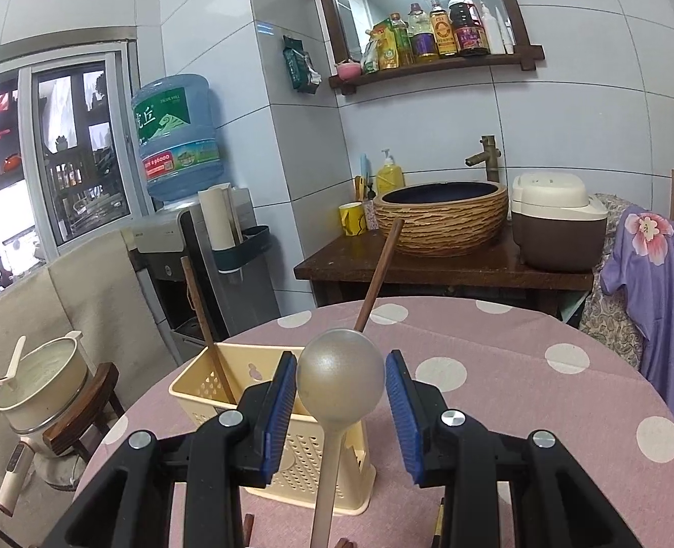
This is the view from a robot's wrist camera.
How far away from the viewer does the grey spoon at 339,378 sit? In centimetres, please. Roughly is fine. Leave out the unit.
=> 11
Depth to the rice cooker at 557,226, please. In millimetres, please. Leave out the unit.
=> 488
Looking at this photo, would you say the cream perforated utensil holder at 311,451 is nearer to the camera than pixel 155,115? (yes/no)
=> yes
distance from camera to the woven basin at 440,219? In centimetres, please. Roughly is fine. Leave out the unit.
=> 67
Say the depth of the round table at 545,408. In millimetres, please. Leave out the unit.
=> 275
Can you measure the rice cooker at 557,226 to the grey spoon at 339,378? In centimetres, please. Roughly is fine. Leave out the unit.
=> 58
